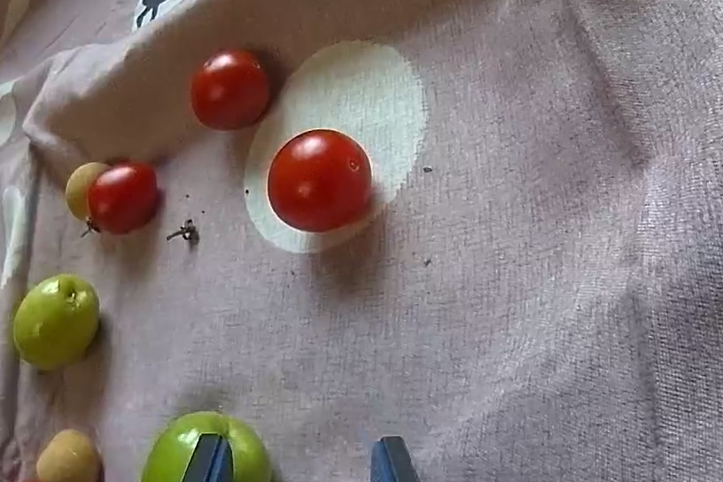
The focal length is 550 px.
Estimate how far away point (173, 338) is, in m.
0.188
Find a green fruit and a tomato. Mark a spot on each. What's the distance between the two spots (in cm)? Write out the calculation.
Green fruit: pixel (58, 317), depth ~ 19.9 cm
Tomato: pixel (319, 177), depth ~ 13.5 cm
Offset in the image plane ~ 10.7 cm
Depth offset = 19.9 - 13.5 = 6.4 cm
Distance = sqrt(offset in the image plane**2 + depth offset**2) = sqrt(10.7**2 + 6.4**2) = 12.5 cm
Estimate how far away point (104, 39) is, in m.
0.283
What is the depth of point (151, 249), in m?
0.208
